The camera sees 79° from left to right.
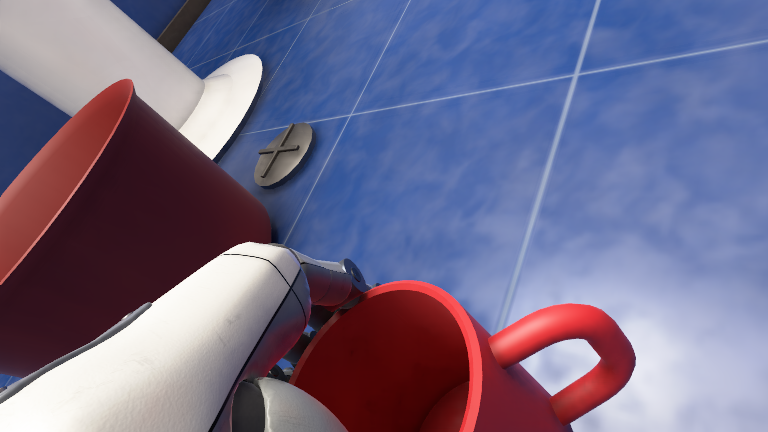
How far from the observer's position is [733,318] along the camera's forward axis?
270 millimetres

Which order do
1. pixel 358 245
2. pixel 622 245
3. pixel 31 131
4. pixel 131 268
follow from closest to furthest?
pixel 622 245 → pixel 131 268 → pixel 358 245 → pixel 31 131

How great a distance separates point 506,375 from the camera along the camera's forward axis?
0.147 metres

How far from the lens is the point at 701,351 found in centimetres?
27.1

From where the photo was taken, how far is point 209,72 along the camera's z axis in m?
1.247

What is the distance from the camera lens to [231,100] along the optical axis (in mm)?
924

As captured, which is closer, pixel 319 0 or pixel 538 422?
pixel 538 422

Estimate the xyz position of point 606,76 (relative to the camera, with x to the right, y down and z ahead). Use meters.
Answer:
(0.204, -0.128, 0.425)

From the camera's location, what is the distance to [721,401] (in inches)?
9.97

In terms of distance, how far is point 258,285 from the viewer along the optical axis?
0.377 ft

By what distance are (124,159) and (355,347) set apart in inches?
13.63

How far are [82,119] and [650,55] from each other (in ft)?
2.194

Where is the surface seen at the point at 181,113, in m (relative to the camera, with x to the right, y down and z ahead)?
(-0.396, -0.201, 0.909)

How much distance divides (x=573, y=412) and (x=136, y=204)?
408 millimetres

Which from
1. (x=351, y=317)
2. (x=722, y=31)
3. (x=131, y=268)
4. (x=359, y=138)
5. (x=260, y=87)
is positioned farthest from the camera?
(x=260, y=87)

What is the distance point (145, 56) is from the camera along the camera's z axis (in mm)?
861

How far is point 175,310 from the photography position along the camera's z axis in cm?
9.8

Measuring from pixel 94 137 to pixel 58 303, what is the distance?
0.314 metres

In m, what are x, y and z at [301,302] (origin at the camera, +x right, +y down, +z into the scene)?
(-0.022, 0.024, 0.126)

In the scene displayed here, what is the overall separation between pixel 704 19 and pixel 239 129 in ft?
2.383

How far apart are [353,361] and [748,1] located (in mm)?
430

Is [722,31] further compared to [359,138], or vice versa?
[359,138]

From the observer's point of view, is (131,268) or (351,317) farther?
(131,268)
